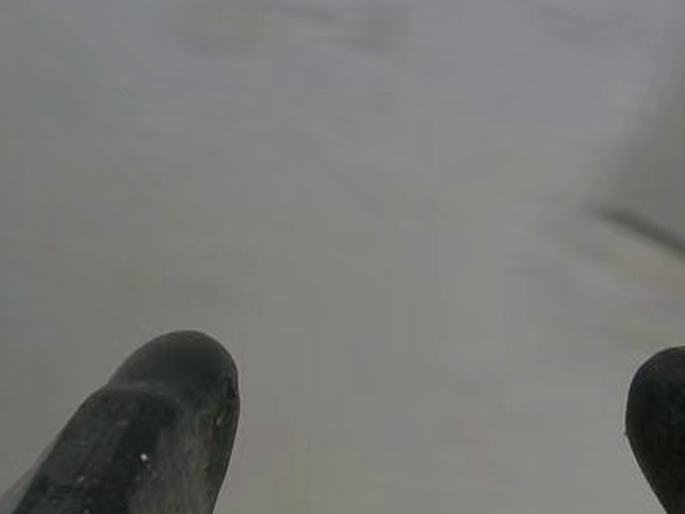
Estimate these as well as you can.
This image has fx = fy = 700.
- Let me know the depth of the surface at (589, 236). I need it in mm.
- The camera is 311 mm from the surface at (589, 236).
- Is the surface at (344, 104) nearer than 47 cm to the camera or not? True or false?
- true
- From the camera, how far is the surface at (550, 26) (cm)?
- 30.9 cm or so.
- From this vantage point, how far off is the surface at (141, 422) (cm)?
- Roughly 7.2 cm.
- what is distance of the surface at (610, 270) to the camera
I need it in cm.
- Its depth is about 30.8 cm.
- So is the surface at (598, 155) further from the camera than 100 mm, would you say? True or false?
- true
